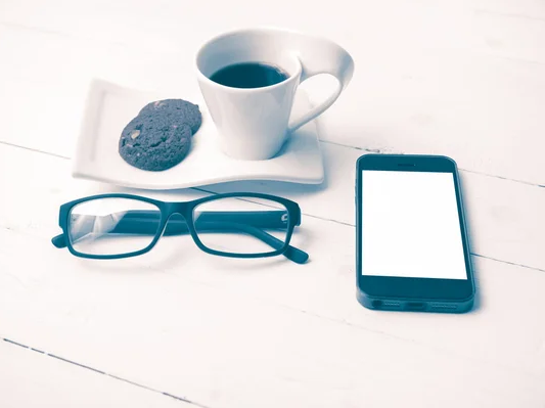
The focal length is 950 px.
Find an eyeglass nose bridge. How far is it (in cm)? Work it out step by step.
Pixel: (174, 215)
Edges: (164, 211), (192, 222)
Size in the image = sqrt((192 - 164)^2 + (222 - 211)^2) = 30 px
Real size ≈ 1.8 cm
Depth = focal length * real size / size in the image = 950 * 1.8 / 30 = 57.0 cm
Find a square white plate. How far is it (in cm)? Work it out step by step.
Pixel: (201, 153)
Edges: (79, 135), (322, 162)
Size in the image = sqrt((322 - 79)^2 + (162 - 135)^2) = 244 px
Real size ≈ 14.7 cm
Depth = focal length * real size / size in the image = 950 * 14.7 / 244 = 57.2 cm
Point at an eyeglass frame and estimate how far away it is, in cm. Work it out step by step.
Pixel: (188, 219)
Edges: (59, 223), (299, 225)
Size in the image = sqrt((299 - 59)^2 + (225 - 223)^2) = 240 px
Real size ≈ 13.7 cm
Depth = focal length * real size / size in the image = 950 * 13.7 / 240 = 54.2 cm
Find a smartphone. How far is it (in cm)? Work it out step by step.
Pixel: (411, 234)
Edges: (397, 156), (425, 310)
Size in the image = sqrt((425 - 397)^2 + (310 - 156)^2) = 157 px
Real size ≈ 8.7 cm
Depth = focal length * real size / size in the image = 950 * 8.7 / 157 = 52.6 cm
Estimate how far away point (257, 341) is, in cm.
50.4
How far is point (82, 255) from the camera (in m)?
0.538
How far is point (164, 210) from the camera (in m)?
0.546
